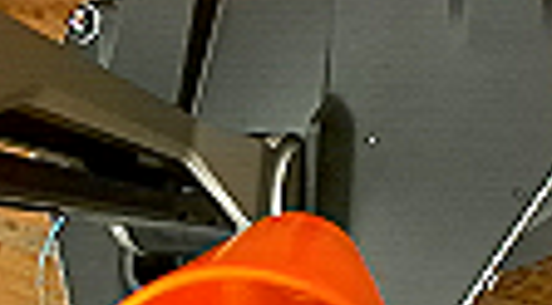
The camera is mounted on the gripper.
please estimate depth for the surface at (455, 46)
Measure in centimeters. Depth: 42.4 cm.
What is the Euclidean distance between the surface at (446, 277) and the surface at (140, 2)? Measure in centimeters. The distance is about 52.8 cm.
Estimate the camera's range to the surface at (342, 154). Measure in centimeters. The surface at (342, 154) sits about 43.6 cm away.
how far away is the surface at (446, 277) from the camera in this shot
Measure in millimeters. Somewhere near 369 mm.
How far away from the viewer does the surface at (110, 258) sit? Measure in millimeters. About 563 mm.
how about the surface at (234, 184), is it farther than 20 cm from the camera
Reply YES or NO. YES.
